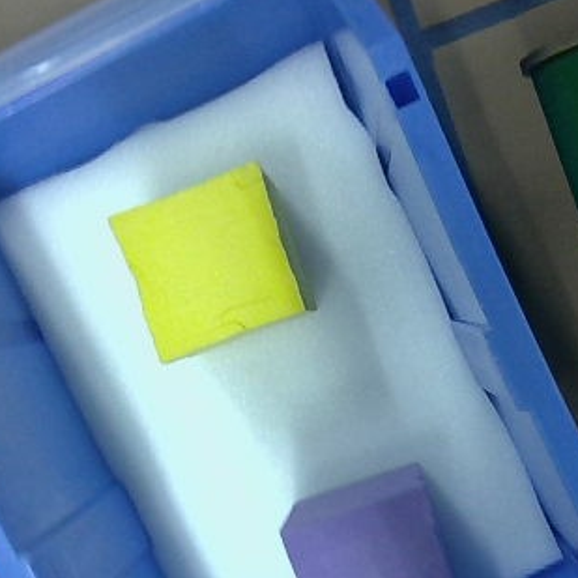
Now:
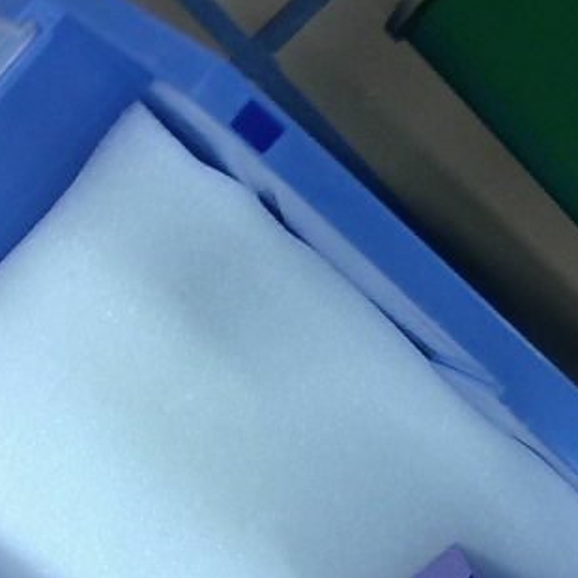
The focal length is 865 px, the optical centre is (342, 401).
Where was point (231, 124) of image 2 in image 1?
[386, 81]
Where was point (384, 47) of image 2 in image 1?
[513, 77]
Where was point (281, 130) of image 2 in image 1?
[417, 97]
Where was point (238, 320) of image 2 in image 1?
[325, 233]
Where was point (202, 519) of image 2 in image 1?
[240, 369]
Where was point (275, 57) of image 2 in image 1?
[433, 52]
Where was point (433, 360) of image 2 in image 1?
[453, 318]
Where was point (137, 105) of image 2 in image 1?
[319, 44]
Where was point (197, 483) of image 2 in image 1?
[246, 341]
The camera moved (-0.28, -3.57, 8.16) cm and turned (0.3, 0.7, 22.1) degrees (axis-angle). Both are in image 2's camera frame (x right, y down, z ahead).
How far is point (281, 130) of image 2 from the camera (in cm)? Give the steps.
Same point in image 1: (417, 97)
Lens distortion: small
With the camera's turn undone = (417, 97) rotated by (-0.3, -0.7, -22.1) degrees = (288, 98)
Shift in y = 98 − 130 = -32 px
Pixels from centre = 98 − 401 = -303 px
Depth = (focal length × move down − pixels from centre × move ahead) / shift = (865 × (-3.57) − (-303) × 8.16) / (-32) = (-3088.05 − (-2472.48)) / (-32) = -615.57 / (-32) = 19.2 cm
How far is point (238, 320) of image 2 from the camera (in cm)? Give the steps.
Same point in image 1: (325, 233)
Lens distortion: small
With the camera's turn undone = (325, 233) rotated by (-0.3, -0.7, -22.1) degrees = (254, 258)
Shift in y = 258 − 320 = -62 px
Pixels from centre = 258 − 401 = -143 px
Depth = (focal length × move down − pixels from centre × move ahead) / shift = (865 × (-3.57) − (-143) × 8.16) / (-62) = (-3088.05 − (-1166.88)) / (-62) = -1921.17 / (-62) = 31.0 cm
